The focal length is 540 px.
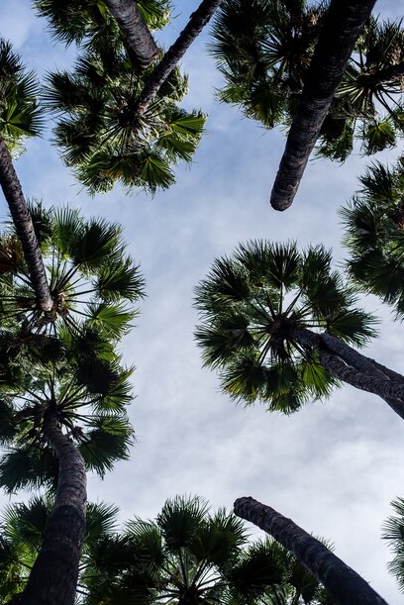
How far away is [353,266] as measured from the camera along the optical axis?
1074cm

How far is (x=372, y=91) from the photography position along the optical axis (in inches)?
346

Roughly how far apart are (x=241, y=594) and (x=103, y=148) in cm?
752

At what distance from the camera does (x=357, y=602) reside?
4175 millimetres

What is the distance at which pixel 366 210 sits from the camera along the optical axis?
10424mm

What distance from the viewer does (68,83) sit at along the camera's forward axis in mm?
9184

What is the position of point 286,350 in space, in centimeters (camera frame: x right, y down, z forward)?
(167, 94, 1064)

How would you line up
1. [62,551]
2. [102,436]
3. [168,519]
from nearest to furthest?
[62,551], [168,519], [102,436]

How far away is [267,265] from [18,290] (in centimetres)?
456

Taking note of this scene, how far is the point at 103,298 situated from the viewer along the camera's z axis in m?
9.90

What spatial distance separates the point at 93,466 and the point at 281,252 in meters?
5.19

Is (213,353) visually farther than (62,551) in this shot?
Yes

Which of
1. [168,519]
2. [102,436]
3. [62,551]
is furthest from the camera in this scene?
[102,436]

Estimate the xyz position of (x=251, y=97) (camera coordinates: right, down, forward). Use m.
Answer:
(0.87, -3.64, 9.56)

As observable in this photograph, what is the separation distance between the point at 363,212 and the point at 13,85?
661 centimetres

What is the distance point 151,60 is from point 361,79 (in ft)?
11.6

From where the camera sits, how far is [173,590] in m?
7.44

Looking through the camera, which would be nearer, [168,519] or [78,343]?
[168,519]

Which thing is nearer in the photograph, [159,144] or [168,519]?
[168,519]

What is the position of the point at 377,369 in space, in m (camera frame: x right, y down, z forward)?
(2.69, 1.03, 8.24)

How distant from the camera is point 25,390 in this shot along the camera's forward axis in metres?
9.58

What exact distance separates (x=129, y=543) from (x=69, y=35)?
8.14 m

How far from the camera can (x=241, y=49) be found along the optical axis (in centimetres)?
878
